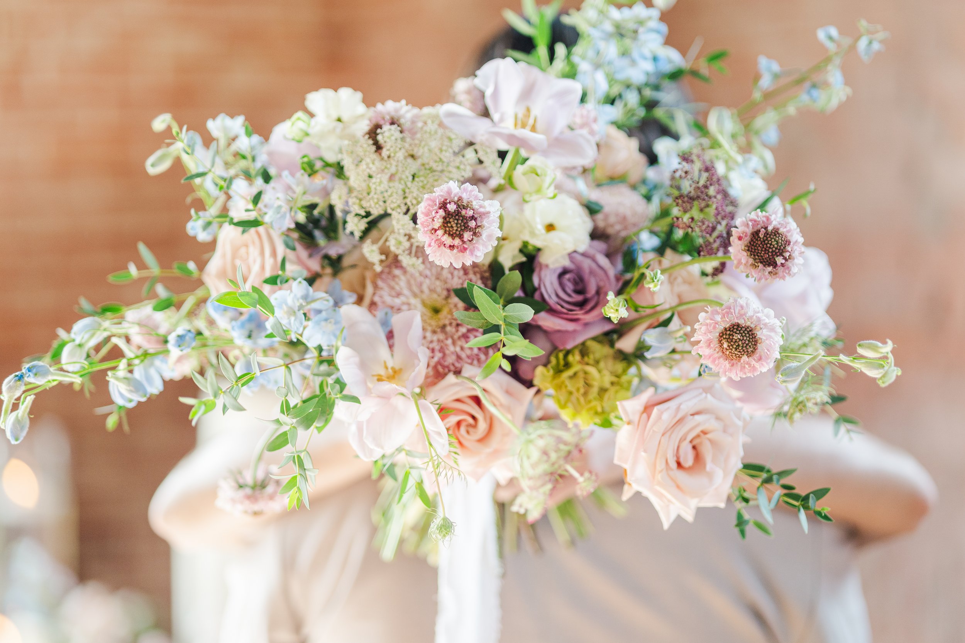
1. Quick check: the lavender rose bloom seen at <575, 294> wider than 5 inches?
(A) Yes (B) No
(B)
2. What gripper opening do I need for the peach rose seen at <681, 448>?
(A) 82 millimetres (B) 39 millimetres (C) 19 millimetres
(A)
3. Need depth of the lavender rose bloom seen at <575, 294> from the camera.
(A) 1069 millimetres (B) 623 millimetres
(B)
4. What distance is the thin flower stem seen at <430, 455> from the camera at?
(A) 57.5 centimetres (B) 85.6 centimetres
(A)
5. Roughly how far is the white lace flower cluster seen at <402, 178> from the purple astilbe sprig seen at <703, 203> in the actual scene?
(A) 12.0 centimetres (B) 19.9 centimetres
(B)
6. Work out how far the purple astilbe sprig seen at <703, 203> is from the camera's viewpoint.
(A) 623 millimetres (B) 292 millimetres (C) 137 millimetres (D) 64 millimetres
(A)
